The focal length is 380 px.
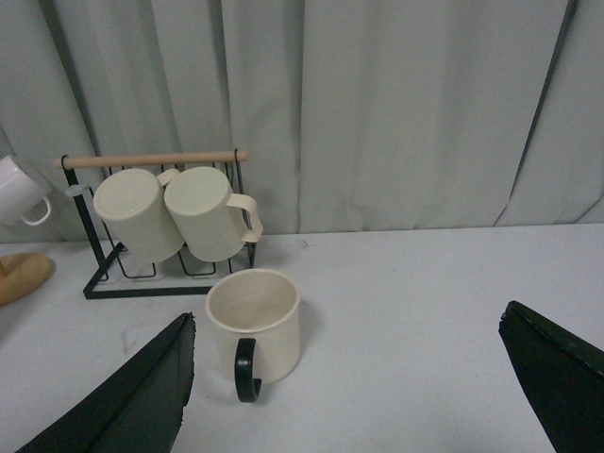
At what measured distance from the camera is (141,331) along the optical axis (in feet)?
1.496

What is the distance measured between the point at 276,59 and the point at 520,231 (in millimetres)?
499

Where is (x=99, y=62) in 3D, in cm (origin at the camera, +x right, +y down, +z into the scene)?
(-25.5, -21.2, 46.8)

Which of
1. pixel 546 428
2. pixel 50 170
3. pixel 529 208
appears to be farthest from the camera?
pixel 529 208

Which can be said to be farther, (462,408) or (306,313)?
(306,313)

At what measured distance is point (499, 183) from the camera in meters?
0.593

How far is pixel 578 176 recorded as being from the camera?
1.943 feet

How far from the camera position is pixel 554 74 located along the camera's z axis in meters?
0.491

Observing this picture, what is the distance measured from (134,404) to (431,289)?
0.500m

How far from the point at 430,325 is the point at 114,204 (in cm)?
39.6

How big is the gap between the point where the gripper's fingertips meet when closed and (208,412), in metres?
0.318

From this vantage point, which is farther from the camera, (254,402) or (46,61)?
(46,61)

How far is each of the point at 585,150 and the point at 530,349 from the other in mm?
622

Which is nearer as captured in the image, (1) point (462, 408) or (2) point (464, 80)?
(1) point (462, 408)

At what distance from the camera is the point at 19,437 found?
34.4 cm

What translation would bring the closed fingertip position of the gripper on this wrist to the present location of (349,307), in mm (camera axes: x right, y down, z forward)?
(54, 77, 390)

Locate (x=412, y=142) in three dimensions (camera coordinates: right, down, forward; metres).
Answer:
(0.160, -0.129, 0.542)

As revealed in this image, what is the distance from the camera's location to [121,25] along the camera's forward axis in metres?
0.428

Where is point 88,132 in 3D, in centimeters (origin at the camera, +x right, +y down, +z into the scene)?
(-30.4, -14.0, 52.9)

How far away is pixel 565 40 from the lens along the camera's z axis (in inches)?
18.41

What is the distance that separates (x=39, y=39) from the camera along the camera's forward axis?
44.4 cm

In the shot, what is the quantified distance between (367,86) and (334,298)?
0.925 ft

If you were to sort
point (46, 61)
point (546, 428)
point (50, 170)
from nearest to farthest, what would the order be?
point (546, 428) < point (46, 61) < point (50, 170)

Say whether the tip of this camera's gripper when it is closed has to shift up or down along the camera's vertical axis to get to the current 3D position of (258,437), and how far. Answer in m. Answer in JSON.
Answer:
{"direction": "down", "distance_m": 0.166}

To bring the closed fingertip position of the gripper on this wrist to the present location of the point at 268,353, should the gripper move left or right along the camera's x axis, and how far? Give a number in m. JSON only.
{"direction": "left", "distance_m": 0.041}

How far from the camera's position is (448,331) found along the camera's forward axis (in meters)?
0.452

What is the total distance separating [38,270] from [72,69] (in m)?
0.293
